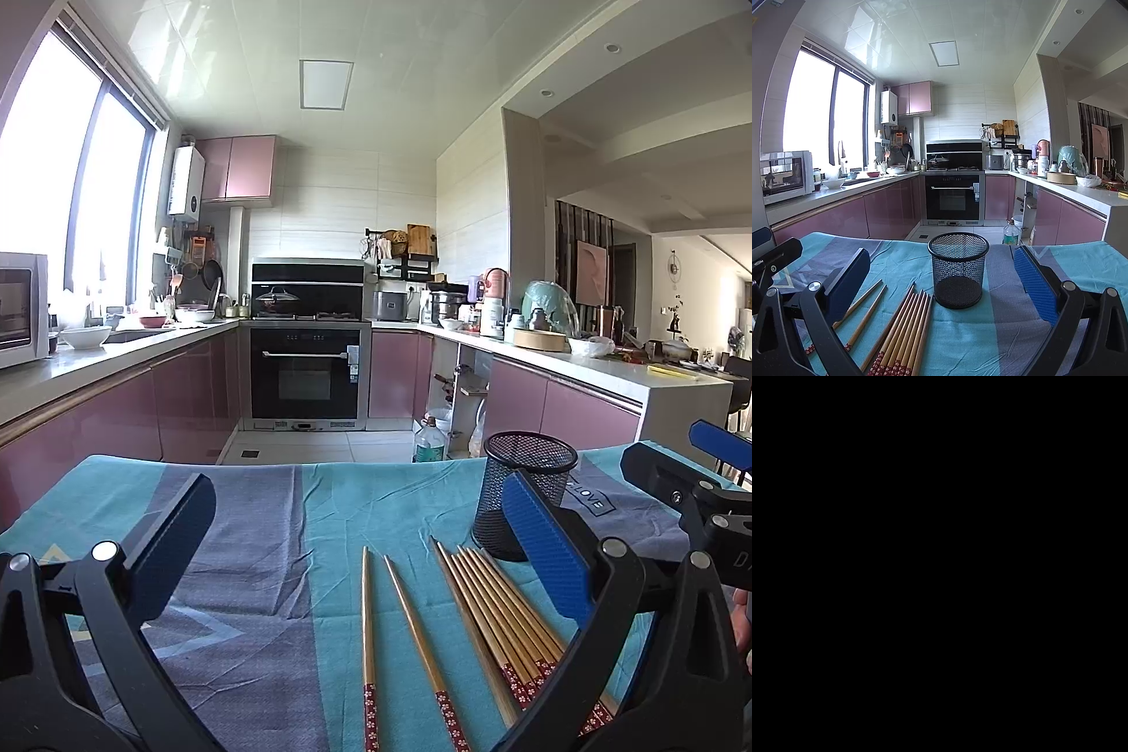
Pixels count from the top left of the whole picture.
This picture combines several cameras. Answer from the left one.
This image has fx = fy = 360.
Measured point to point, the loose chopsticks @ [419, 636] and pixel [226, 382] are 2.06m apart.
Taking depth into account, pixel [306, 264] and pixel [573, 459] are 2.65m apart.
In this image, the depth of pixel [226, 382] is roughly 2.02m.
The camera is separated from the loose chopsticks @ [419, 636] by 0.17m.
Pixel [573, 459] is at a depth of 0.24m.
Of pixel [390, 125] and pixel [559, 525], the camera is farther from pixel [390, 125].
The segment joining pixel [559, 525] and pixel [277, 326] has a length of 2.32m.
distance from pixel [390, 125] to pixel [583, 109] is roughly 1.40m
